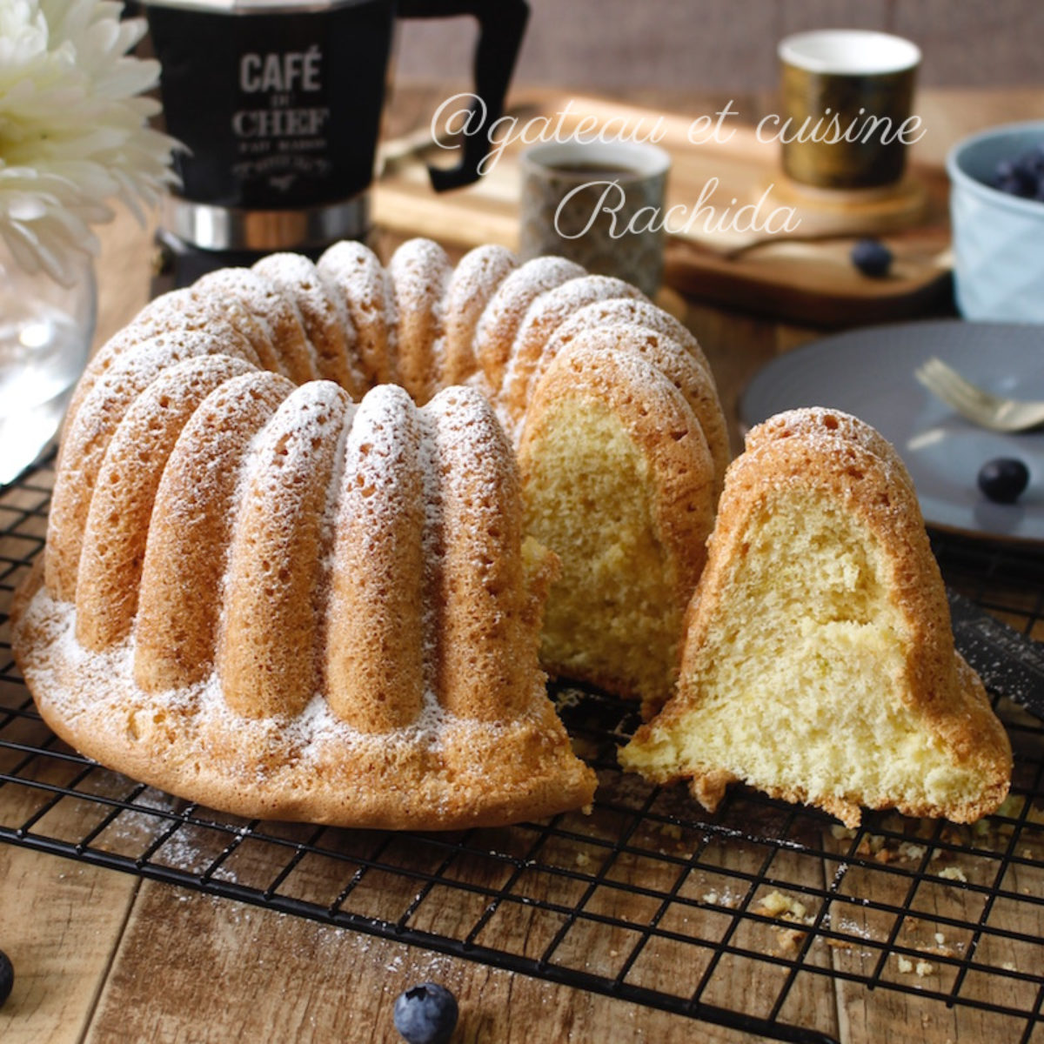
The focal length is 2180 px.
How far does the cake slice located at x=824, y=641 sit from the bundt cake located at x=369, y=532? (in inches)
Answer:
approximately 5.1 inches
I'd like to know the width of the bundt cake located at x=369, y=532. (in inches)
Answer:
approximately 8.2 inches
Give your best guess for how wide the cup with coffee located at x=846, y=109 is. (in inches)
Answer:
approximately 2.1 inches
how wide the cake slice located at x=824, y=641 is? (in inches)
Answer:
approximately 3.9 inches
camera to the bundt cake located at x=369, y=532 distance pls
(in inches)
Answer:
approximately 23.2 inches
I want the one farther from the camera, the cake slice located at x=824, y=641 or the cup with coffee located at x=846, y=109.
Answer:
the cup with coffee
